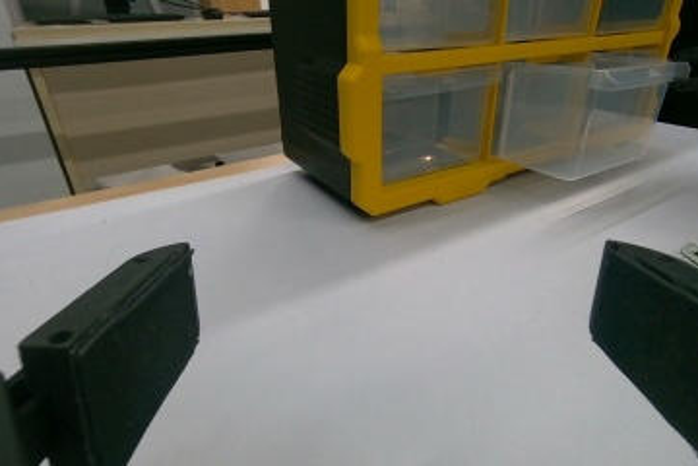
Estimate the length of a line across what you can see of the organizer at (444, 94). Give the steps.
True size ≈ 31.8 cm
Edge pixels: (280, 107), (658, 107)
Size in the image = 658 − 280 = 378 px
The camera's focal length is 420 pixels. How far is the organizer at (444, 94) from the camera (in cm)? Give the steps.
Depth = focal length × true size ÷ size in the image = 420 × 31.8 ÷ 378 = 35.3 cm
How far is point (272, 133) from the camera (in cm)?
150.4
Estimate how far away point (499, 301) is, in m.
0.241
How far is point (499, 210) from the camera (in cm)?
34.6
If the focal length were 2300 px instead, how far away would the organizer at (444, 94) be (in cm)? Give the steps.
Depth = focal length × true size ÷ size in the image = 2300 × 31.8 ÷ 378 = 193.5 cm
